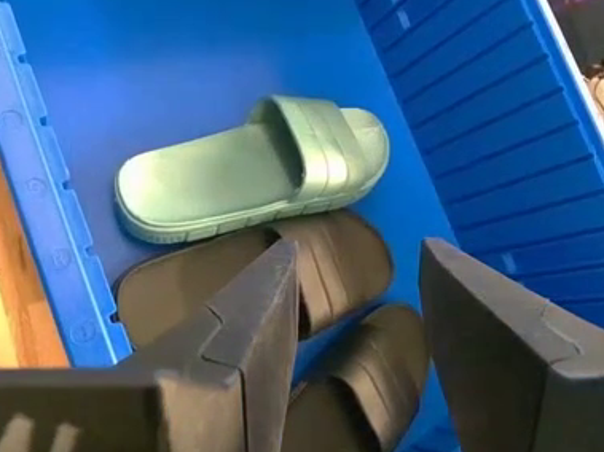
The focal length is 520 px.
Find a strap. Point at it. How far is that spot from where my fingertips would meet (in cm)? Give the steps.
Where the fingertips would meet: pixel (366, 260), depth ≈ 10.9 cm
Strap: pixel (333, 161), depth ≈ 43.7 cm
Forward = object depth - fingertip depth = 43.7 - 10.9 = 32.8 cm
Right of the fingertips ≈ 0.4 cm
Down from the fingertips ≈ -2.7 cm
Straight-line distance = √(forward² + right² + down²) = √(32.8² + 0.4² + (-2.7)²) = 32.9 cm
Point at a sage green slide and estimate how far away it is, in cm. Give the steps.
Pixel: (292, 164)
Edge pixels: (117, 194), (386, 134)
Apparent size = √((386 - 117)² + (194 - 134)²) = 276 px
Physical size ≈ 25.1 cm
Distance = focal length × physical size / apparent size = 520 × 25.1 / 276 = 47.3 cm
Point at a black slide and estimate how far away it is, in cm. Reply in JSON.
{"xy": [351, 411], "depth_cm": 44.3}
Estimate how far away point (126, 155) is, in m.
0.429
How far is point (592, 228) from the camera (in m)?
0.459
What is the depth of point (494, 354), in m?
0.071
